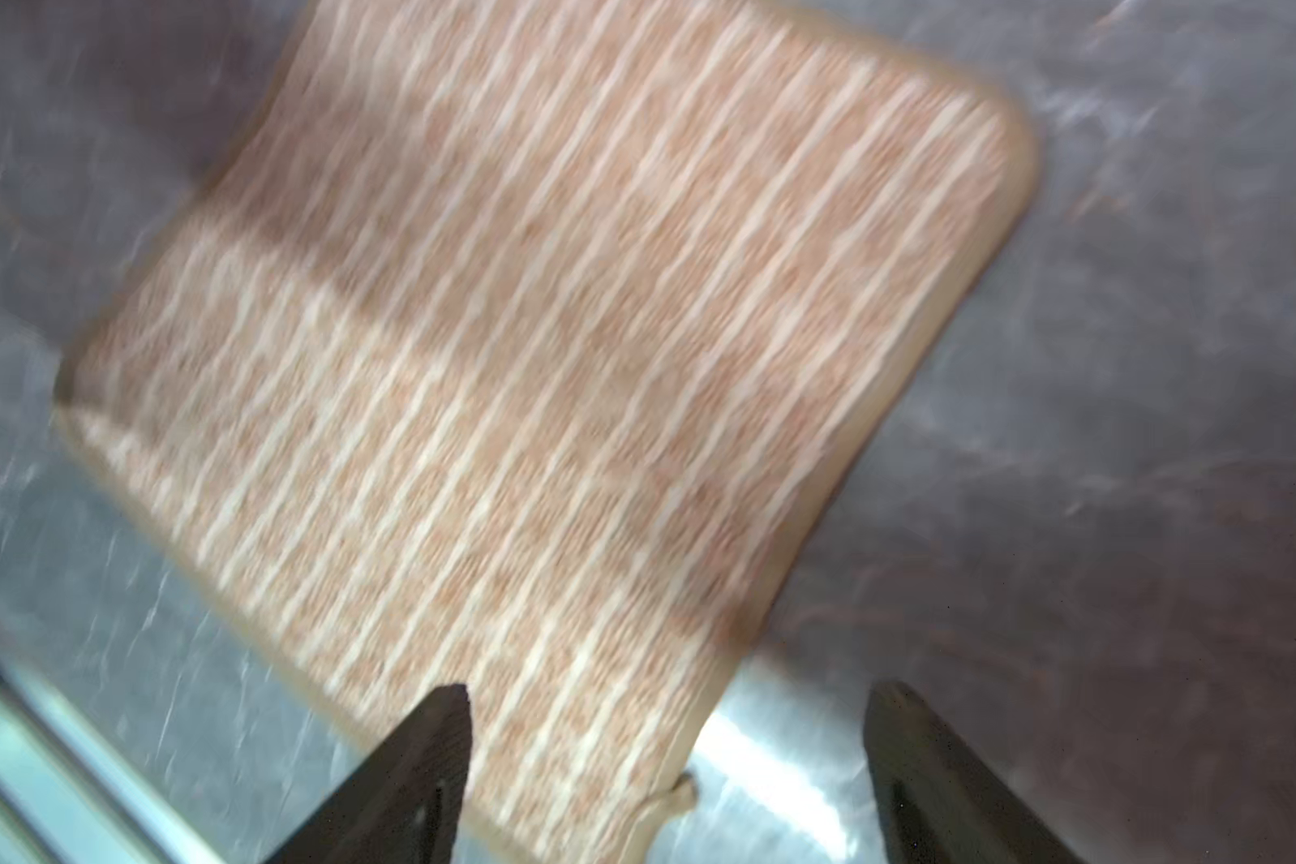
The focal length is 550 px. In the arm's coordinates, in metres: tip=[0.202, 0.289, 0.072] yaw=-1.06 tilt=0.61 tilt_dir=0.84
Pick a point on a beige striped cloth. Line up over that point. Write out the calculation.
Beige striped cloth: at (494, 373)
Spot straight below the gripper: (712, 623)
Offset right in the picture ≈ -0.069 m
Offset up in the picture ≈ 0.069 m
Picture right, in the arm's axes = (cos(yaw), sin(yaw)) = (cos(-1.06), sin(-1.06)) = (0.489, -0.872)
Picture up, in the arm's axes = (-sin(yaw), cos(yaw)) = (0.872, 0.489)
Move = offset right · picture right + offset up · picture up = -0.069 · (0.489, -0.872) + 0.069 · (0.872, 0.489) = (0.026, 0.094) m
Goal = tip + move = (0.202, 0.289) + (0.026, 0.094) = (0.228, 0.383) m
Length of the move = √(0.026² + 0.094²) = 0.098 m
Lined up already (within 0.02 m)? 0.098 ≥ 0.02, so no
